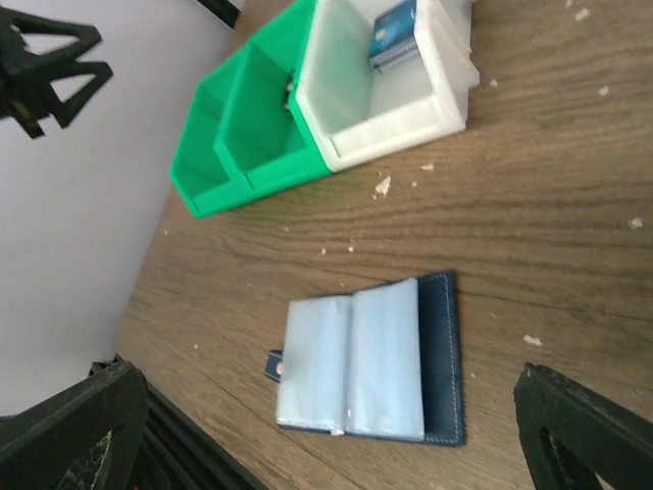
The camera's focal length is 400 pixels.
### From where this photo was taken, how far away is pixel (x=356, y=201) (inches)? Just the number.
13.8

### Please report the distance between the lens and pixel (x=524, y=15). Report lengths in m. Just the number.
0.290

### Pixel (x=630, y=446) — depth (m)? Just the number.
0.061

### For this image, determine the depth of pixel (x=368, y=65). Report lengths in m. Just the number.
0.383

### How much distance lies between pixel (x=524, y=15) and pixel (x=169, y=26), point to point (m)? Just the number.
0.692

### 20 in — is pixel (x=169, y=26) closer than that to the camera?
no

